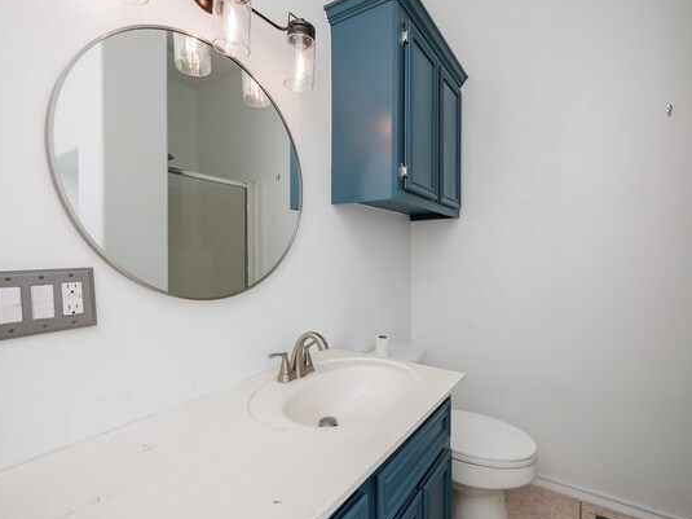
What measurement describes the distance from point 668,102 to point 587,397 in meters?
1.45

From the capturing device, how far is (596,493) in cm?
158

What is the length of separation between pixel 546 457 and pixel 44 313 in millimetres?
2192

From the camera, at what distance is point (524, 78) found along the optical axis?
176 centimetres

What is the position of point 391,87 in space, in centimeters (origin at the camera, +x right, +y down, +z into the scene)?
(18, -66, 127)

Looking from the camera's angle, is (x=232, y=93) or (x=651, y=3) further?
(x=651, y=3)

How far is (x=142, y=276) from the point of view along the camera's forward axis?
853mm

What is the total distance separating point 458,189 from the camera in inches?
74.5

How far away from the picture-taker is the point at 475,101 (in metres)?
1.91

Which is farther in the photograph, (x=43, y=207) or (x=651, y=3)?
(x=651, y=3)

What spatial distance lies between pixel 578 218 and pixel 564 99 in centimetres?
62

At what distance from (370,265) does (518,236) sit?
2.77 ft

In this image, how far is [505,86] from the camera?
5.97 feet

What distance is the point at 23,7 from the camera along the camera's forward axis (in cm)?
69

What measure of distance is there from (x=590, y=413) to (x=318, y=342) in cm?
149

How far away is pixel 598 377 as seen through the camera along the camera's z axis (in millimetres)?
1578

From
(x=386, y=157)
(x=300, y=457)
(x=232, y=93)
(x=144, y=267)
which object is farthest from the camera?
(x=386, y=157)

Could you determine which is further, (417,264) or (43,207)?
(417,264)

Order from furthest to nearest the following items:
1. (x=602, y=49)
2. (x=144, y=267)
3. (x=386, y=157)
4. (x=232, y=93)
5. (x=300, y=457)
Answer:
(x=602, y=49) > (x=386, y=157) > (x=232, y=93) > (x=144, y=267) > (x=300, y=457)

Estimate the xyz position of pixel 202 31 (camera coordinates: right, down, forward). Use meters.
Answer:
(-0.41, -0.66, 0.99)

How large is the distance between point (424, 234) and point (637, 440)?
4.88 feet

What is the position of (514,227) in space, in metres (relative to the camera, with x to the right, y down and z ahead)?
(0.95, -0.18, 1.79)

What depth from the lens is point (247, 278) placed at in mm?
1113
